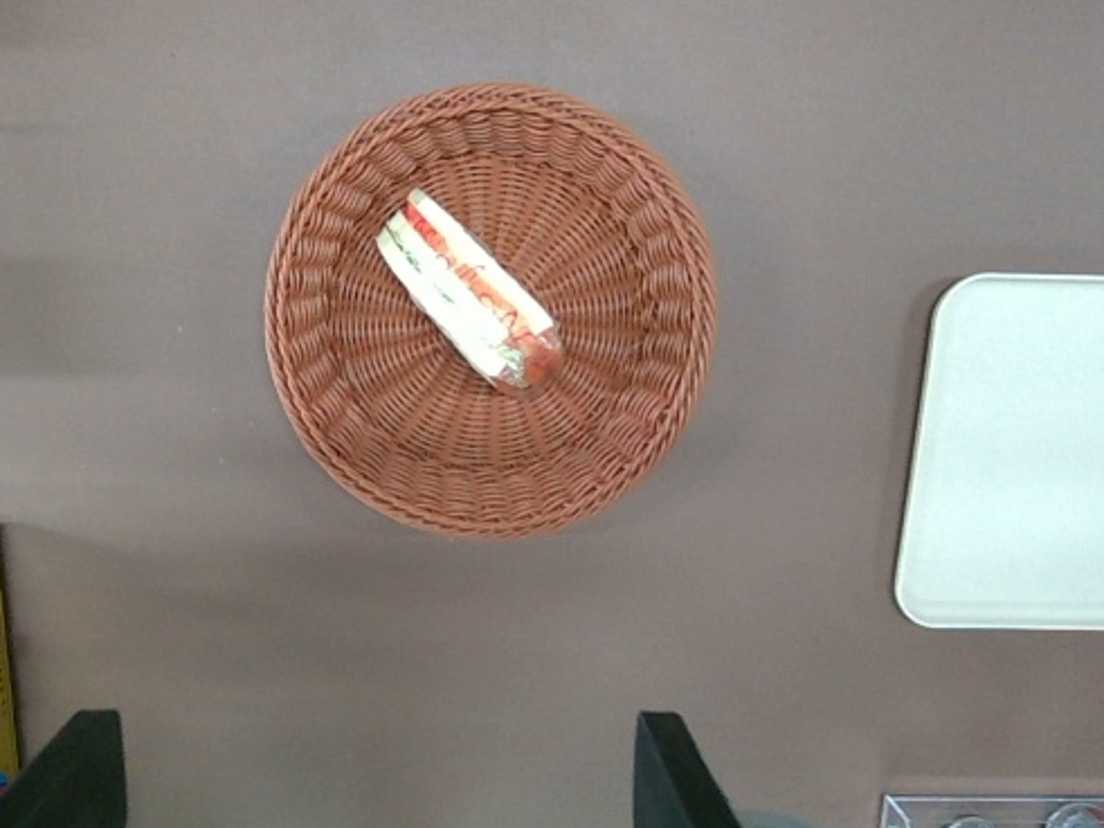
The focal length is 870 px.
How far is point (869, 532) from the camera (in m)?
0.653
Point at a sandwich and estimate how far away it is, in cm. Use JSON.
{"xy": [468, 293], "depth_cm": 51.5}
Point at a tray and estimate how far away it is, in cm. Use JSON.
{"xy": [1044, 460], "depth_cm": 63.8}
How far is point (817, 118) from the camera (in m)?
0.590
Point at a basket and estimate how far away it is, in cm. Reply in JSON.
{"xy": [322, 412], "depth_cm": 59.5}
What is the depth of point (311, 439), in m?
0.582
